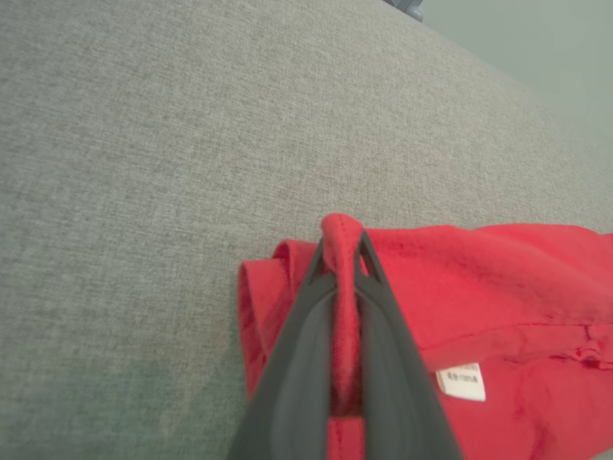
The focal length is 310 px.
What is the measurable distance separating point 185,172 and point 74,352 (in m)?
0.07

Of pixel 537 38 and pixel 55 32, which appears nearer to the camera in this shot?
pixel 55 32

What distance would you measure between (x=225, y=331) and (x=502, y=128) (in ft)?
0.88

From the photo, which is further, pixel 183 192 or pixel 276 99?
pixel 276 99

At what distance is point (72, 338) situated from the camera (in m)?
0.10

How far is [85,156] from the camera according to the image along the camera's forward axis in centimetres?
12.2

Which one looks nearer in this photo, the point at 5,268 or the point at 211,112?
the point at 5,268

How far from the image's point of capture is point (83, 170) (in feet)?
0.40

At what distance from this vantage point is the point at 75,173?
11.9 cm

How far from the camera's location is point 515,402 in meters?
0.15

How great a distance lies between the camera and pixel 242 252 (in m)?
0.13

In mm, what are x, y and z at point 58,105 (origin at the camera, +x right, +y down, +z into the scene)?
(-97, -49, 125)

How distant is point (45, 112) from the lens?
0.12 metres

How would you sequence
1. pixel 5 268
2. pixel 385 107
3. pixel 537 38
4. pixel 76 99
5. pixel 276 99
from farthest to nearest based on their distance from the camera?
1. pixel 537 38
2. pixel 385 107
3. pixel 276 99
4. pixel 76 99
5. pixel 5 268

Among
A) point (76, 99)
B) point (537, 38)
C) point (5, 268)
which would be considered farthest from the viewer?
point (537, 38)

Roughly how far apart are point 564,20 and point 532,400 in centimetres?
75.0

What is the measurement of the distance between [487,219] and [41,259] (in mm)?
225

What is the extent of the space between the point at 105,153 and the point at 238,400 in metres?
0.11

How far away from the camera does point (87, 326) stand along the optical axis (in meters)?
0.11

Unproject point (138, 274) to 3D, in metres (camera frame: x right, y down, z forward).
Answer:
(-0.059, 0.016, 0.116)

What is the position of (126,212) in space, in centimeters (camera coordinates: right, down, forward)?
(-6.7, -0.7, 12.1)

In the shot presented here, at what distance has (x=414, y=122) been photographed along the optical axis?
0.20 meters

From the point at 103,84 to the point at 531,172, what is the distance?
11.54 inches
